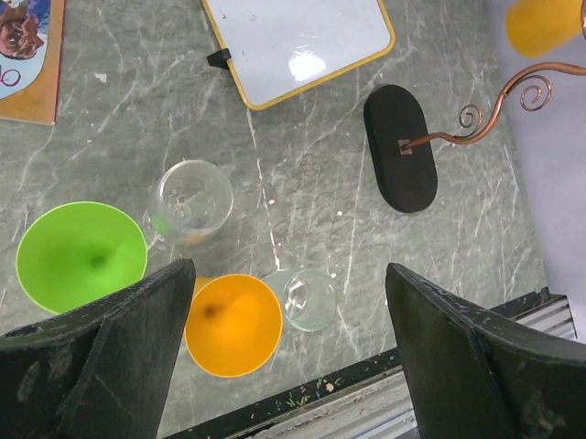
### Looking at this photo, is the point at (368, 240) or the point at (421, 102) farther from where the picture was taken?
The point at (421, 102)

### Between the point at (124, 222) and the point at (551, 187), which is nearer the lens?
The point at (124, 222)

### What is the distance between the camera and the point at (146, 321)? Round it.
11 cm

### Which sits further from the lens, the point at (52, 423) or the point at (507, 132)?
The point at (507, 132)

### Now find how far the point at (507, 132) is from the point at (368, 240). Round it.
45 cm

